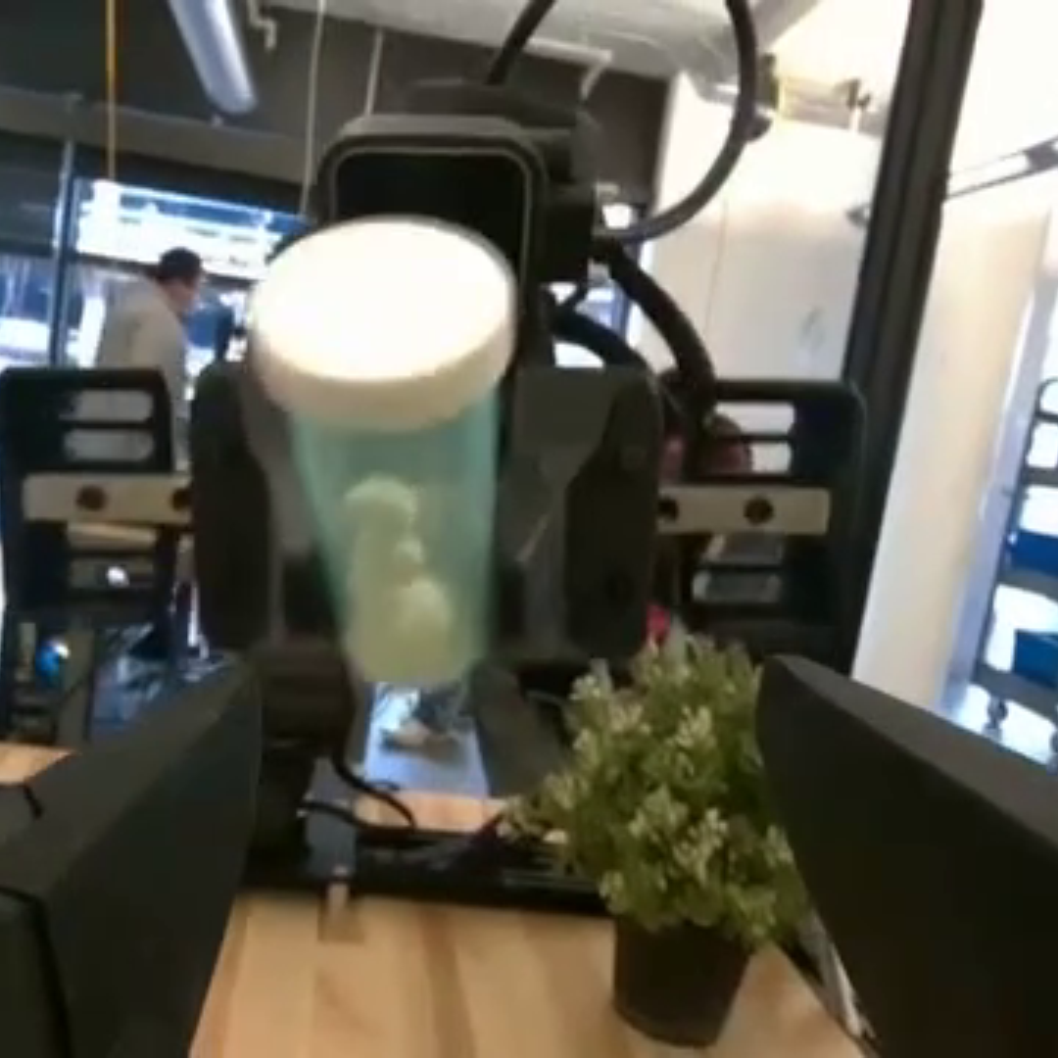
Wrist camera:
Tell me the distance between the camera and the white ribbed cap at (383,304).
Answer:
Around 9.9cm.
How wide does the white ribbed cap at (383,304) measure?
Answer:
I'd say 2.7cm.
